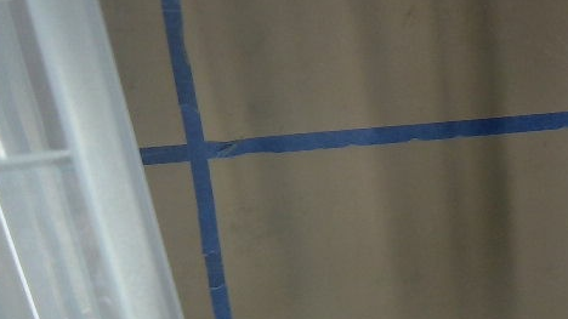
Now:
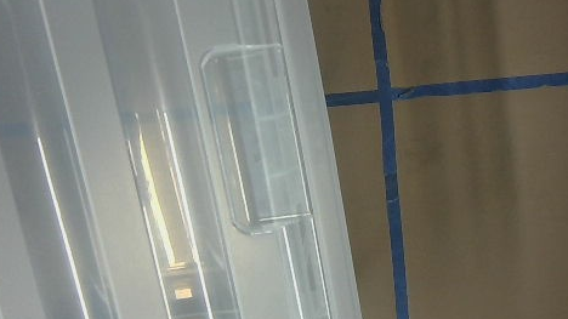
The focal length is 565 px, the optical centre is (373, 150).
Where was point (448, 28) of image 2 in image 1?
[280, 61]
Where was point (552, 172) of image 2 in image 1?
[428, 249]
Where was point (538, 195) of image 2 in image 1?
[409, 278]
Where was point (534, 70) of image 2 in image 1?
[401, 119]
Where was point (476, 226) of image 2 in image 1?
[330, 316]
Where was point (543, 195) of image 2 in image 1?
[416, 277]
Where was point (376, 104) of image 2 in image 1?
[186, 164]
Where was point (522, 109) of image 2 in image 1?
[386, 170]
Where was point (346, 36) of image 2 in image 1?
[135, 72]
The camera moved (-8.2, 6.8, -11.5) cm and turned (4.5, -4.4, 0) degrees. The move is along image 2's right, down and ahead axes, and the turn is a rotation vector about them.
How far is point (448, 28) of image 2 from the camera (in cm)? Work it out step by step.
In image 1: (280, 61)
Lens distortion: small
Without the rotation = (280, 61) rotated by (-4.5, 4.4, 0) degrees = (325, 107)
Parallax in x = 325 − 448 = -123 px
Pixels from centre = 325 − 373 = -48 px
Depth = (focal length × move right − pixels from centre × move ahead) / parallax = (565 × (-8.2) − (-48) × (-11.5)) / (-123) = (-4633 − 552) / (-123) = -5185 / (-123) = 42.2 cm
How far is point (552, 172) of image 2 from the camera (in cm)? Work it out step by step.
In image 1: (428, 249)
Lens distortion: small
Without the rotation = (428, 249) rotated by (-4.5, 4.4, 0) degrees = (474, 297)
Parallax in y = 297 − 172 = 125 px
Pixels from centre = 297 − 150 = 147 px
Depth = (focal length × move down − pixels from centre × move ahead) / parallax = (565 × 6.8 − 147 × (-11.5)) / 125 = (3842 − (-1690.5)) / 125 = 5532.5 / 125 = 44.3 cm
